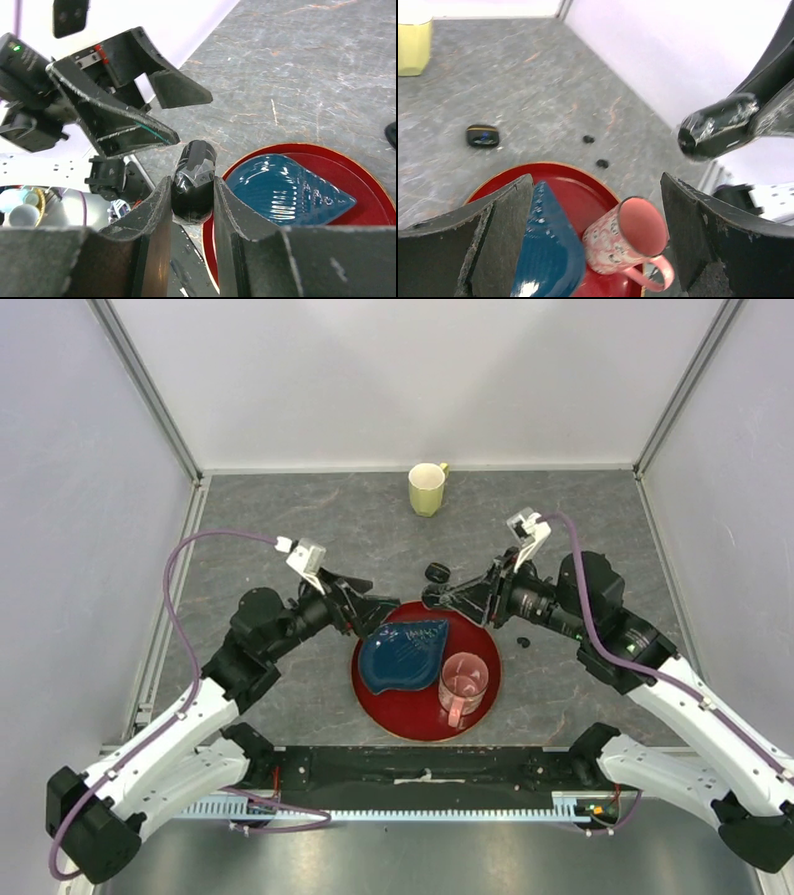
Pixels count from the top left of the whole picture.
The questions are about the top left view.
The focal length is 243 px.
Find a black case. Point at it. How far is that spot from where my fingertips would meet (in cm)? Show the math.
Where the fingertips would meet: pixel (193, 183), depth ≈ 14.9 cm
Black case: pixel (193, 168), depth ≈ 13.9 cm
Ahead = object depth − fingertip depth = 13.9 − 14.9 = -1.0 cm
Right of the fingertips ≈ 0.0 cm
Down from the fingertips ≈ -1.0 cm
Total distance = √(ahead² + right² + down²) = √((-1.0)² + 0.0² + (-1.0)²) = 1.4 cm
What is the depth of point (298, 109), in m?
0.486
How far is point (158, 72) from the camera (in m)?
0.283
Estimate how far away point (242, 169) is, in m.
0.453
